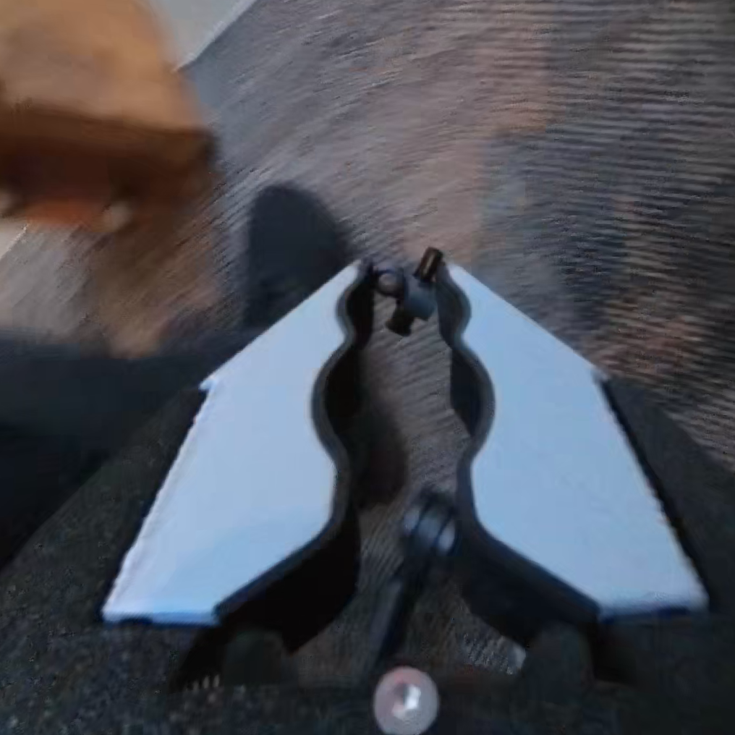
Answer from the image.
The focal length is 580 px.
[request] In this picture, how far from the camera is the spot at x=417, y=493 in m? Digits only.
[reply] 0.518
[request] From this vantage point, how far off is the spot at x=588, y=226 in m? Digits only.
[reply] 0.400
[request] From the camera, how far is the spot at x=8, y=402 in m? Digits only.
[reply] 0.311
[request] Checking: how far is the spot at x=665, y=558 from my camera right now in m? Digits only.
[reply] 0.068
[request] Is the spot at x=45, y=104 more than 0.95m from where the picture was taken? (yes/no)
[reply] no
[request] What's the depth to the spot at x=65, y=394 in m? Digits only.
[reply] 0.332
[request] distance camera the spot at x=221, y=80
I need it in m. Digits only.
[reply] 0.548
